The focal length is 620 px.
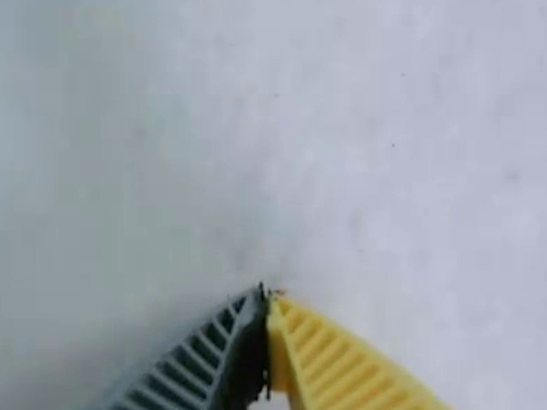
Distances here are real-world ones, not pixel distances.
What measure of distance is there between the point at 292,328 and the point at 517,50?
0.283 ft

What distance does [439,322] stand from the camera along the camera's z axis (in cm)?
13.9

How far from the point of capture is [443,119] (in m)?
0.146

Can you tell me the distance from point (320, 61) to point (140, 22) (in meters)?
0.048

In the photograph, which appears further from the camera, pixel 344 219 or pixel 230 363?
pixel 344 219

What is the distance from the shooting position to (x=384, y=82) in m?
0.150

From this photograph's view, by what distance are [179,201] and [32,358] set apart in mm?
49

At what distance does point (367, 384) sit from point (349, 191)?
0.057 m

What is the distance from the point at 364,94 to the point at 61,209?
79 millimetres

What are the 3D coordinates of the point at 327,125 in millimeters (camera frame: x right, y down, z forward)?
(13, -19, 150)

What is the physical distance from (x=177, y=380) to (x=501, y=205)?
0.082 meters

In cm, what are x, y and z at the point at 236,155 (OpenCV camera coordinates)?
(-0.9, -1.2, 15.2)

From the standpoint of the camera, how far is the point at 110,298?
15.0 centimetres

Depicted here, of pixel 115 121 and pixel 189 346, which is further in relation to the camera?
pixel 115 121

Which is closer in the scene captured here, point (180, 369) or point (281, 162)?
point (180, 369)

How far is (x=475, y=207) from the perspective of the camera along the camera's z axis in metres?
0.142

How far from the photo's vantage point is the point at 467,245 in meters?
0.141

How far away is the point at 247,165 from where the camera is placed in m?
0.151

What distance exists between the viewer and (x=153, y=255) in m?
0.150

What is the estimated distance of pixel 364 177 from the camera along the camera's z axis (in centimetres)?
14.7

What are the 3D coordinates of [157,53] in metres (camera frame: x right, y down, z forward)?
(-0.029, -0.038, 0.159)
